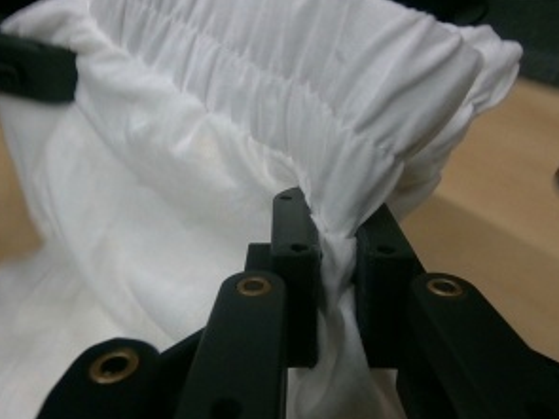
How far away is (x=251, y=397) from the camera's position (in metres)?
0.05

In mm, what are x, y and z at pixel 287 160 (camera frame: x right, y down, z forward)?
(2, -13, 106)

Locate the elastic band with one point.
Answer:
(290, 63)

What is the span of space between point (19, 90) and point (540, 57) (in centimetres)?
162.0

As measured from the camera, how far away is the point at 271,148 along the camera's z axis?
4.40 inches

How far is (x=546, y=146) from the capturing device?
0.31m

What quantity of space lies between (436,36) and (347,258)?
0.05 meters

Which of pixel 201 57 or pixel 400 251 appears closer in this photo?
pixel 400 251

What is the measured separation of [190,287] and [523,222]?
0.23 metres

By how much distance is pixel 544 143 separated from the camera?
0.31 metres

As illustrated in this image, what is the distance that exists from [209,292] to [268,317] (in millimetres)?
79

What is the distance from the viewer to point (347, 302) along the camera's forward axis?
8.4 centimetres

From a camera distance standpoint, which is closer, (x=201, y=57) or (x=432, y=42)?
(x=432, y=42)

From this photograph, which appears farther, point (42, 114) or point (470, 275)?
point (470, 275)

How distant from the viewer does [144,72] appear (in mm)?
147

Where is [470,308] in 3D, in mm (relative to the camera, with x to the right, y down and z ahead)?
(30, 15, 64)

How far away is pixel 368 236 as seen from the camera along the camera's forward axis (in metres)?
0.08

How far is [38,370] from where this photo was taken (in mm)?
236
